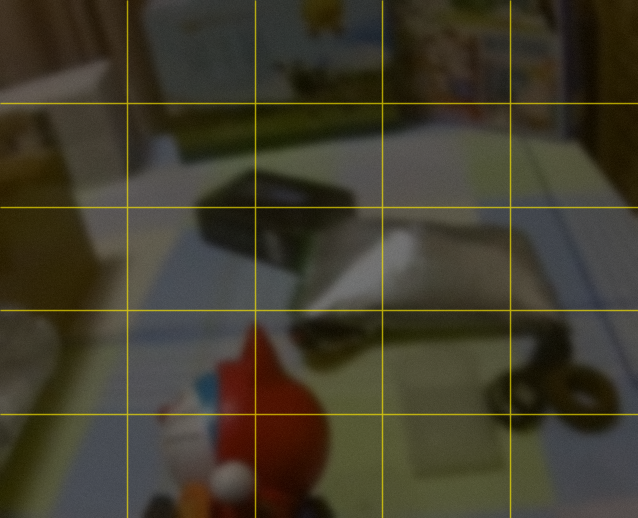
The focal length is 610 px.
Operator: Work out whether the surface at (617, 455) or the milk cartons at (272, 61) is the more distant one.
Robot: The milk cartons at (272, 61).
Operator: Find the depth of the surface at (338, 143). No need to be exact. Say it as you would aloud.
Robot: Seventy-six centimetres.
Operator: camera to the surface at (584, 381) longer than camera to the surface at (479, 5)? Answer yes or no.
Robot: No.
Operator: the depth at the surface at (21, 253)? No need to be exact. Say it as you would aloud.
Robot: Forty-four centimetres.
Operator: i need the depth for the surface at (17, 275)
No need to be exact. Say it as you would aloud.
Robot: Forty-three centimetres.
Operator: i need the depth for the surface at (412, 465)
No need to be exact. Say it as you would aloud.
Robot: Thirty-four centimetres.
